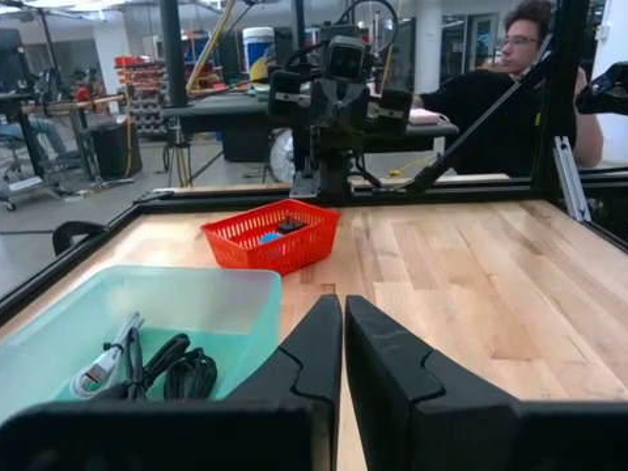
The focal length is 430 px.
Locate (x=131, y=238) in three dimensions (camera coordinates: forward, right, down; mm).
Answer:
(637, -278, 5)

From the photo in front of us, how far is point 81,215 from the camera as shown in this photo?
2752mm

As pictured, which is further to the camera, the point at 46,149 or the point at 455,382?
the point at 46,149

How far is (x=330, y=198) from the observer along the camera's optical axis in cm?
72.3

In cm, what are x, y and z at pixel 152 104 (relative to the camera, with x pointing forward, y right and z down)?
(348.7, -134.5, -109.3)

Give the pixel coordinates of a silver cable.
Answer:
[131,351]

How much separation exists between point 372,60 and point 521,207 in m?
0.332

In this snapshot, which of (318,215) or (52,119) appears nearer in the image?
(318,215)

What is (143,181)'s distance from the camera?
3.396 m

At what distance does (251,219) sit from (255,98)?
63.2 centimetres

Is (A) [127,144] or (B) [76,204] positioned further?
(A) [127,144]

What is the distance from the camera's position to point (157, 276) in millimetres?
411

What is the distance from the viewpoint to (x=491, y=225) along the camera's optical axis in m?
0.615

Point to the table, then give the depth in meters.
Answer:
[470, 281], 0.477 meters

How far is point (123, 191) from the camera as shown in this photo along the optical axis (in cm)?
316.0

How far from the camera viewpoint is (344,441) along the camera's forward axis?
0.966 feet

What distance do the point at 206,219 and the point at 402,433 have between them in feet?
2.181

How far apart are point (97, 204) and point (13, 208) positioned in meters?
0.586

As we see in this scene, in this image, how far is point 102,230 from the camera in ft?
2.032
